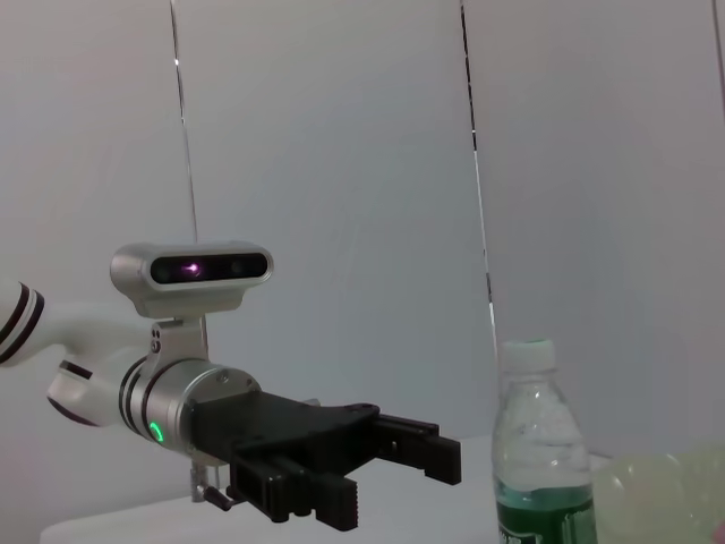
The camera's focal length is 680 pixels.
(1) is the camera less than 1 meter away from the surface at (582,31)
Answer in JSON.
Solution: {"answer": true}
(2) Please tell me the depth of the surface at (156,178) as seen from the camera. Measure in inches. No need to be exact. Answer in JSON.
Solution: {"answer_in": 33}
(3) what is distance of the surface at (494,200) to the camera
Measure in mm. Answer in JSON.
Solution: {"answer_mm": 960}
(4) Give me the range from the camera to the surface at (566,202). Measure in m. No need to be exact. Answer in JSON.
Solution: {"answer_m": 0.83}
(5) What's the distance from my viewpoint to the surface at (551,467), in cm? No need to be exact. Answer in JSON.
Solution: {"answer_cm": 40}
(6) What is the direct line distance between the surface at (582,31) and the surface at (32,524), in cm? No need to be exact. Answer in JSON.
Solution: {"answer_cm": 82}
